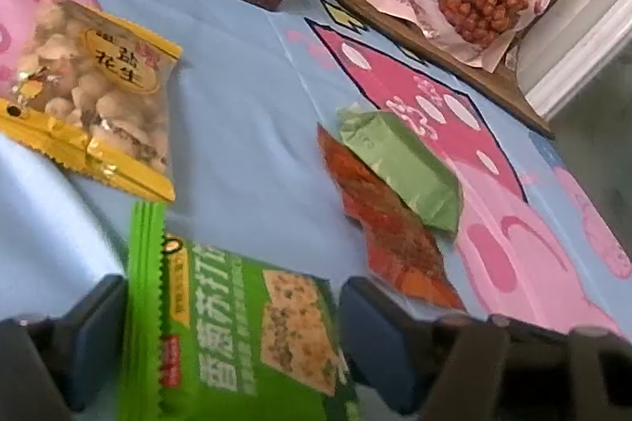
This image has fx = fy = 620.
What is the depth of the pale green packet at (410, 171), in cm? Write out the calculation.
Actual size ≈ 7.8 cm
Opposite edges: (347, 107), (458, 219)
Apparent size = √((458 − 347)² + (219 − 107)²) = 158 px
Depth = focal length × actual size / apparent size = 620 × 7.8 / 158 = 30.6 cm
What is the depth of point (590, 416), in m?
0.06
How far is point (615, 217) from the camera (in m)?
0.67
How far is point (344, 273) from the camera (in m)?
0.23
